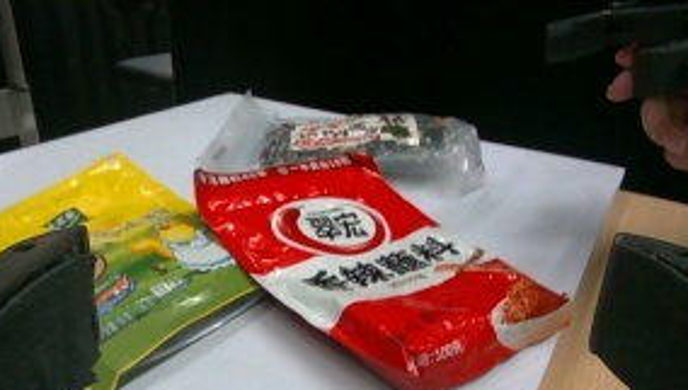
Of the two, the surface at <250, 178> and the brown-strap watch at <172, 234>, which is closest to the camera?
brown-strap watch not found

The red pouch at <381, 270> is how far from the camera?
around 0.308 metres

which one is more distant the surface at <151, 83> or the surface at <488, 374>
the surface at <151, 83>

